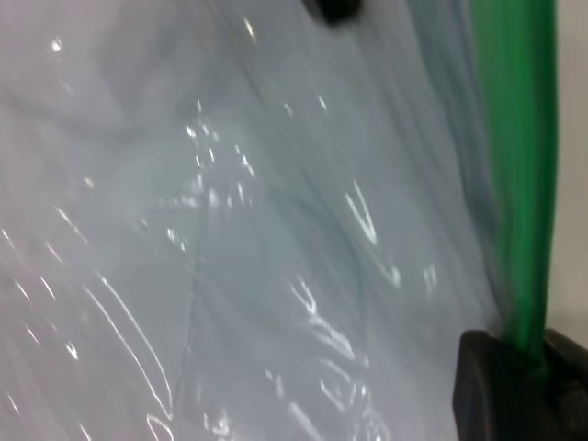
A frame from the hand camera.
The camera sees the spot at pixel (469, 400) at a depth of 12 cm.
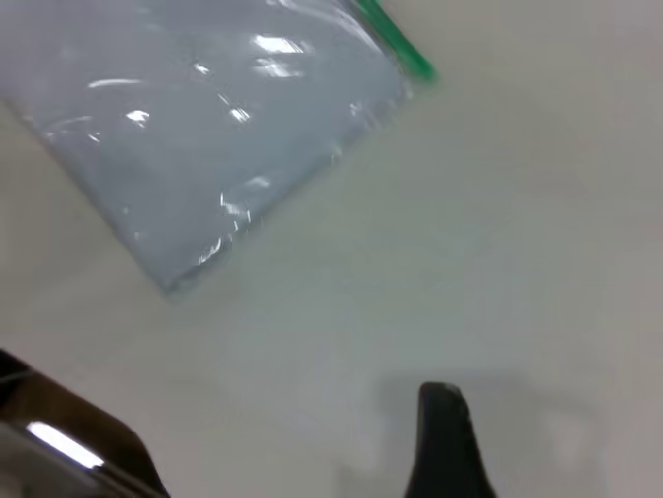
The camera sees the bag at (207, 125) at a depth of 45 cm.
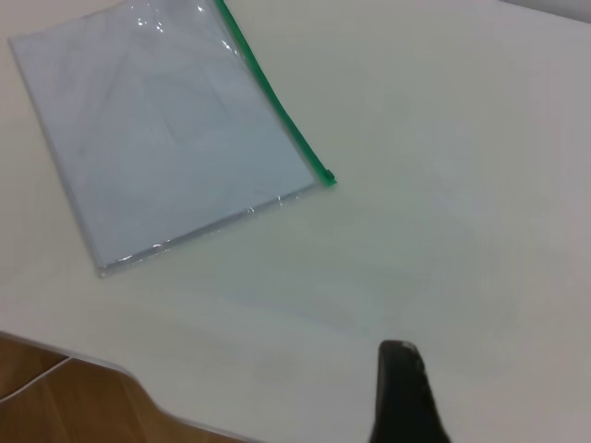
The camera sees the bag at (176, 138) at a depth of 57 cm.
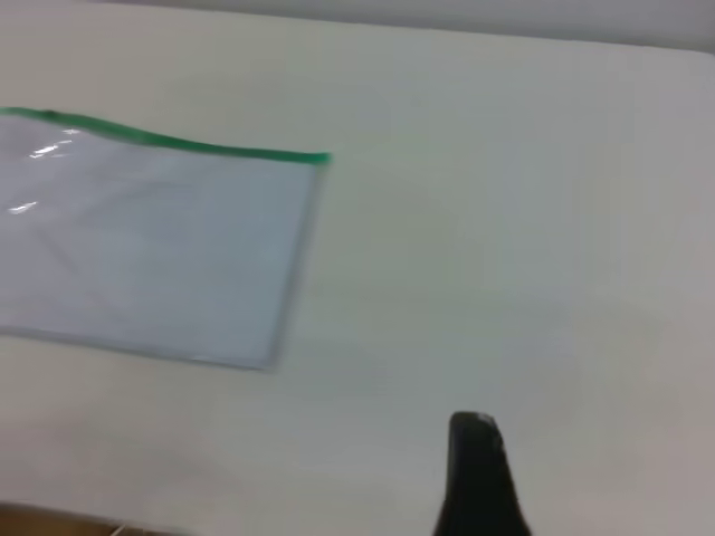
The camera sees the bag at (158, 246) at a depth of 60 cm.
